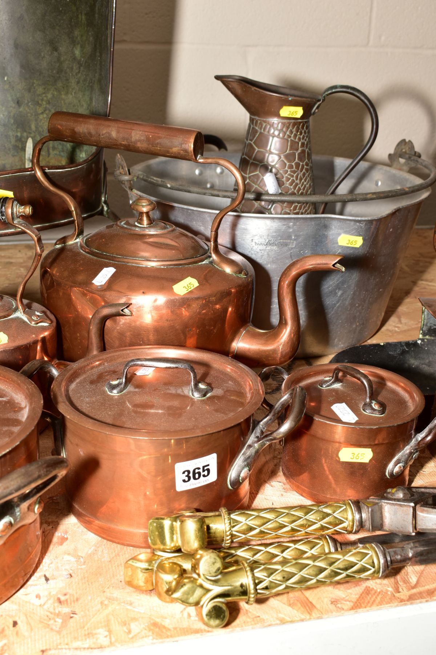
**Compare the kettle handle at [144, 145] with the brass fire tool handle at [268, 579] and say which is bigger. Answer in JSON.**
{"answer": "kettle handle"}

**What depth does the camera see the brass fire tool handle at [268, 579] at, in m? Roughly is fine. Answer in JSON.**
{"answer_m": 0.67}

**Please determine how far apart the kettle handle at [144, 145] and the brass fire tool handle at [268, 579] are. In m, please. Roughly is fine. Answer in JSON.**
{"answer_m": 0.39}

